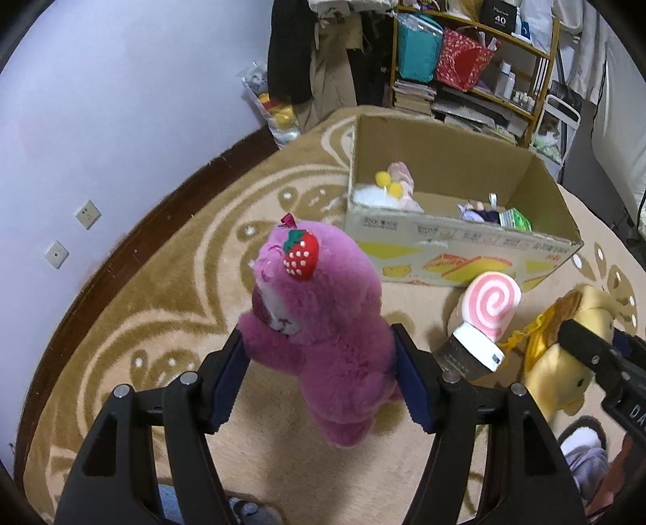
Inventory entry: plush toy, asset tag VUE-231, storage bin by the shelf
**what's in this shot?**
A black gripper is at a fuzzy pinkish-purple plush toy above a beige patterned rug, with an open cardboard box and other items nearby.

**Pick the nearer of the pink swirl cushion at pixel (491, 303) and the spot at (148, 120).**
the pink swirl cushion at pixel (491, 303)

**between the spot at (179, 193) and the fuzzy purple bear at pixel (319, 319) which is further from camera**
the spot at (179, 193)

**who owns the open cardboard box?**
Can't tell who owns the box from a photo.

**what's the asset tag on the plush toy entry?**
The asset tag is VUE-231.

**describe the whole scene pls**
It's a room with a pale wall, dark baseboard and a beige patterned rug, with black gripper jaws at a fuzzy pinkish-purple plush. An open cardboard box holding a few items sits behind it, next to a pink swirl object and a yellow plush-looking item by a second black gripper. A cluttered shelf and hanging clothes are in the back.

